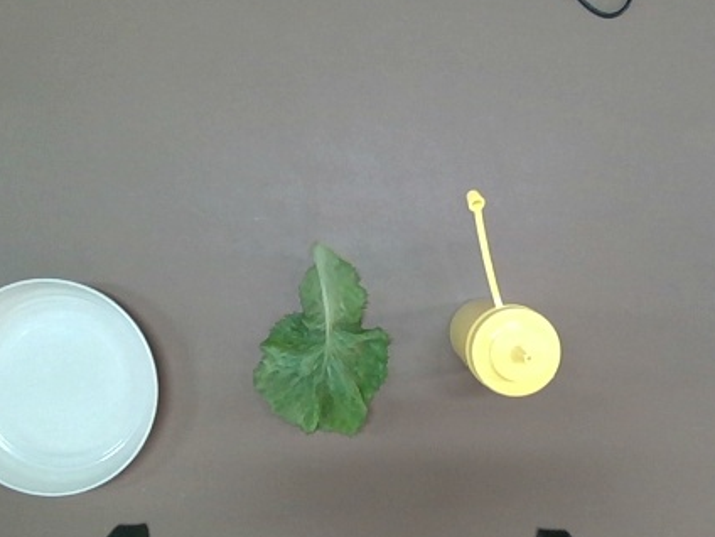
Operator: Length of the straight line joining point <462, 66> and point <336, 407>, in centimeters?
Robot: 33.4 cm.
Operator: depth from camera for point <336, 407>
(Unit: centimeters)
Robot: 59.3 cm.
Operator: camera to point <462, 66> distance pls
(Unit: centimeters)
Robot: 60.7 cm.
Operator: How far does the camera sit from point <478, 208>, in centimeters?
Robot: 55.7 cm.
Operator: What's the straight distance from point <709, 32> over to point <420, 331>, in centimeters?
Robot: 38.4 cm.
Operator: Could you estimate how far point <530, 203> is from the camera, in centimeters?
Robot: 60.2 cm.
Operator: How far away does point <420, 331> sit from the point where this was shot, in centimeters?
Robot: 60.6 cm.
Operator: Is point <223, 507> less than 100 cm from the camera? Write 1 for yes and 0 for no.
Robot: 1
